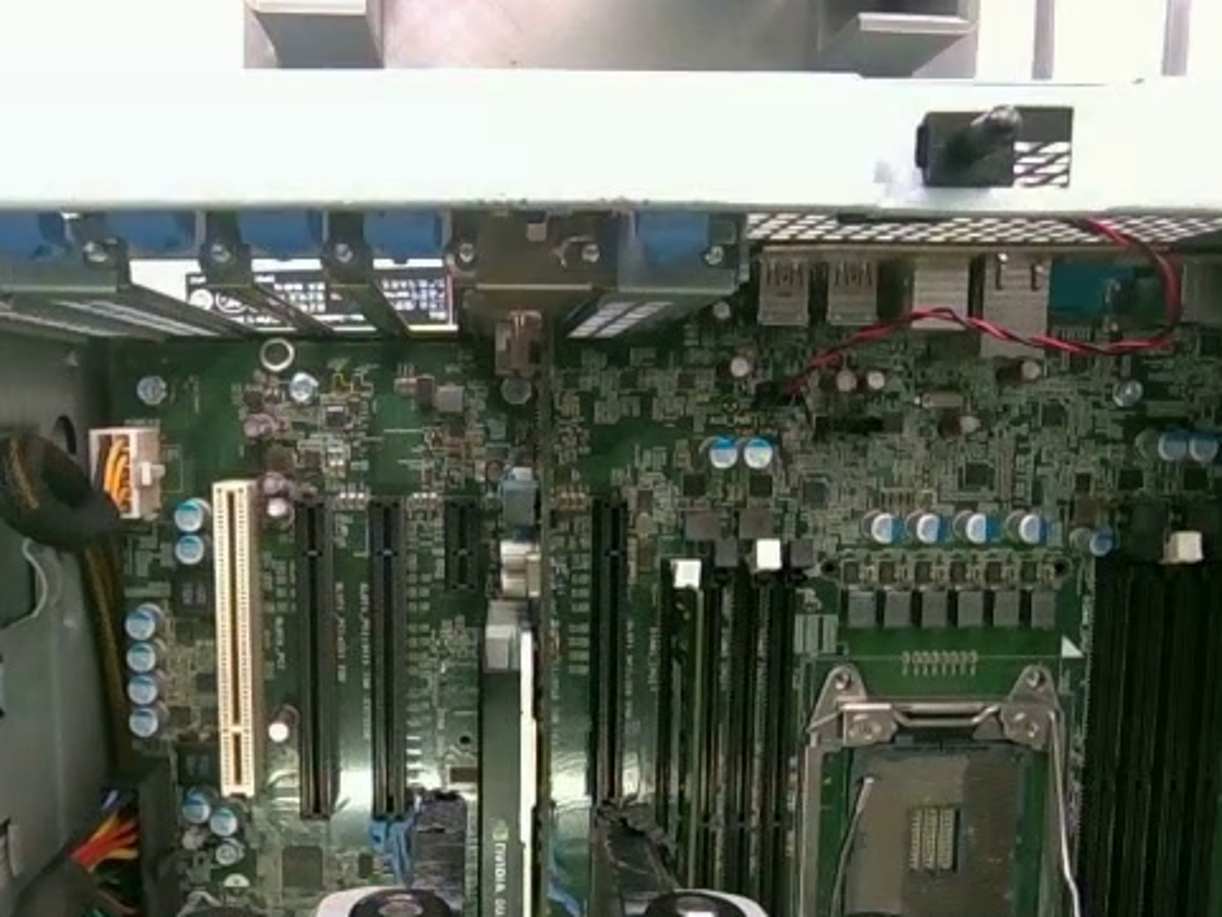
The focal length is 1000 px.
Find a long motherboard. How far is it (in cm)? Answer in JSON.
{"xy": [743, 595], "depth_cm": 27.7}
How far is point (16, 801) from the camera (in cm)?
23.2
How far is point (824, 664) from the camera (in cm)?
28.3
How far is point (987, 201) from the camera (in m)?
0.126
